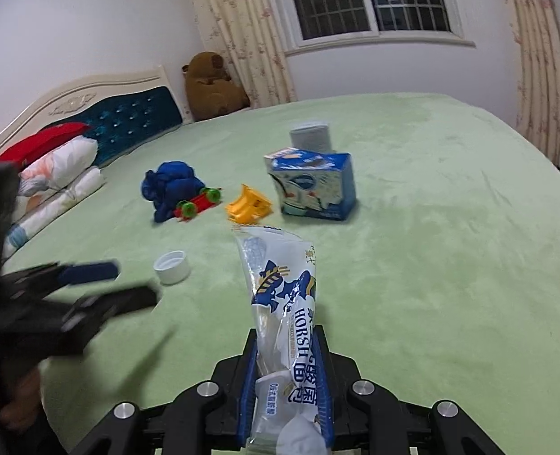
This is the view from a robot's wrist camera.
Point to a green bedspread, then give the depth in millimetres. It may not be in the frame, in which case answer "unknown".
(465, 272), 156 millimeters
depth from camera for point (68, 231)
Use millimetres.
573 millimeters.
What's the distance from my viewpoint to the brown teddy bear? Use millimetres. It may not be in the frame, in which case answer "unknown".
2125 millimeters.
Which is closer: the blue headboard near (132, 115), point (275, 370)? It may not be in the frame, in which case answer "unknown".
Point (275, 370).
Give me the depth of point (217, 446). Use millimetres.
56 millimeters.
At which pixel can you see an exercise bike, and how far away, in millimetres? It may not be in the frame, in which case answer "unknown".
unknown
